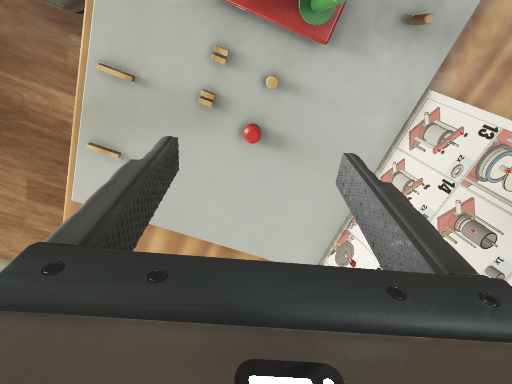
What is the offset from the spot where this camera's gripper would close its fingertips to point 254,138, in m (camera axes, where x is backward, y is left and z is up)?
(-0.157, 0.004, 0.044)

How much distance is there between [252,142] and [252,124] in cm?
2.2

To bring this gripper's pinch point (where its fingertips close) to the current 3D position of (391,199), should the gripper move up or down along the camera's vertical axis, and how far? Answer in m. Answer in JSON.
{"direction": "down", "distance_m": 0.025}

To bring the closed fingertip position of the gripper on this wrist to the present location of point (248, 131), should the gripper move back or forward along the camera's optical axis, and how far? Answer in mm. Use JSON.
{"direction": "forward", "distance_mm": 153}

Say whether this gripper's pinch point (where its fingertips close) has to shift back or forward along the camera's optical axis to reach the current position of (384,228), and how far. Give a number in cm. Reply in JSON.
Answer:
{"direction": "back", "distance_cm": 7.0}

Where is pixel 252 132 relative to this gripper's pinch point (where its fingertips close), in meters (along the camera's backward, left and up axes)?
(-0.153, 0.007, 0.050)

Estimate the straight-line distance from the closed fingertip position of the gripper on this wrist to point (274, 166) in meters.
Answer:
0.195

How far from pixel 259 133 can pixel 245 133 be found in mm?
17

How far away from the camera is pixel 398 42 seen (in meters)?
0.332

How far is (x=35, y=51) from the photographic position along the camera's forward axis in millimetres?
1089

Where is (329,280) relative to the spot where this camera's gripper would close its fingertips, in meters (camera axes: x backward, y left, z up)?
(0.131, -0.016, -0.044)

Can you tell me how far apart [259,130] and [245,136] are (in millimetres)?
18

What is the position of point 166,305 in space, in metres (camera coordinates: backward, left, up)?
(-0.064, 0.019, -0.024)

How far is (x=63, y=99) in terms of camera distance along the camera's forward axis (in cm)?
116.7

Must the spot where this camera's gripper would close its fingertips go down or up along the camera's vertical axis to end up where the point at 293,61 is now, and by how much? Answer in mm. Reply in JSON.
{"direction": "up", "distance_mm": 127}

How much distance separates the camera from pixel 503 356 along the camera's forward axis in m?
0.060

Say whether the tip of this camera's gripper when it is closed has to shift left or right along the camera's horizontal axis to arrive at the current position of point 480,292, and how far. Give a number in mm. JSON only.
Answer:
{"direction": "right", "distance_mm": 55}

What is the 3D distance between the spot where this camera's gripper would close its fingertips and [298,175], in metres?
0.207

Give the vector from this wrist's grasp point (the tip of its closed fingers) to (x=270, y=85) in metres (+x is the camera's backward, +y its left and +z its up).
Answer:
(-0.134, -0.014, 0.100)

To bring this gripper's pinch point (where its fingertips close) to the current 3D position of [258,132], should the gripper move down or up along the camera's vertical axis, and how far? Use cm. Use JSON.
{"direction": "up", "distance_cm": 5.1}
